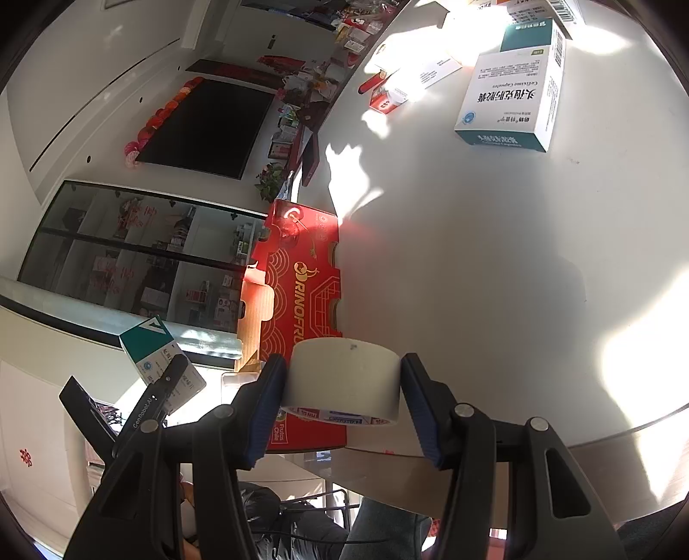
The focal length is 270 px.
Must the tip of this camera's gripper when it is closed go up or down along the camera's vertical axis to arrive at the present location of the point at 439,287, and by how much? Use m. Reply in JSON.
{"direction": "up", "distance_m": 0.038}

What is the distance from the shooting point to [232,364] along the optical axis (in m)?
1.078

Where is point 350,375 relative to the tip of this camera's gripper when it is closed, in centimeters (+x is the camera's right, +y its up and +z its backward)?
(0.1, 0.5, 3.7)

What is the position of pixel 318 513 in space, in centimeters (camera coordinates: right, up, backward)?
(-9.6, -85.7, -73.9)

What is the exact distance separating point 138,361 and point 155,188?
2.131 metres

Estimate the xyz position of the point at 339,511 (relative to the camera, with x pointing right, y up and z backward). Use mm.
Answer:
(-18, -950, -837)

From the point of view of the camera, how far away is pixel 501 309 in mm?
129

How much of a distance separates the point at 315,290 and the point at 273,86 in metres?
4.189

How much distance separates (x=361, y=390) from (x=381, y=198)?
0.735 feet

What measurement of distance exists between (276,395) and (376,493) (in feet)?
0.575

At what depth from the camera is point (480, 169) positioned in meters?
0.152

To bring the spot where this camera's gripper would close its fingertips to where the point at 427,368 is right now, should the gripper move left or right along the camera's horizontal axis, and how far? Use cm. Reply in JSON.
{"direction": "right", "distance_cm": 5.7}

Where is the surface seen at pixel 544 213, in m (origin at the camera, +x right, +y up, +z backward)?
(0.109, 0.041, -0.108)

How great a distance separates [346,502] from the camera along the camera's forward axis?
1.037 m

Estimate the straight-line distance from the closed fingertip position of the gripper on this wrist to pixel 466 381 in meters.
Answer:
0.077

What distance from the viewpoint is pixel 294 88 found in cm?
284.5

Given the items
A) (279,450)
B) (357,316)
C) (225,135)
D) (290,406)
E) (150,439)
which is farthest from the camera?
(225,135)

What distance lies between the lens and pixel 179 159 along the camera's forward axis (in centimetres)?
180.6

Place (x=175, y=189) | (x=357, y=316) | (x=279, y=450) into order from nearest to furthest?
(x=279, y=450)
(x=357, y=316)
(x=175, y=189)

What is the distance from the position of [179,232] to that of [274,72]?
339.0 cm

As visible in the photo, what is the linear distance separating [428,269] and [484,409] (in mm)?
108

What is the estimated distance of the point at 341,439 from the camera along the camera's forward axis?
0.782 ft

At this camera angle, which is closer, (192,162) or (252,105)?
(192,162)

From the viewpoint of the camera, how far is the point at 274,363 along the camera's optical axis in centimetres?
10.1

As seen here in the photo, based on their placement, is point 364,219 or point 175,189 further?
point 175,189

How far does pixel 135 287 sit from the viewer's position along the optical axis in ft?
4.102

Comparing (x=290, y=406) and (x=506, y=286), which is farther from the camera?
(x=506, y=286)
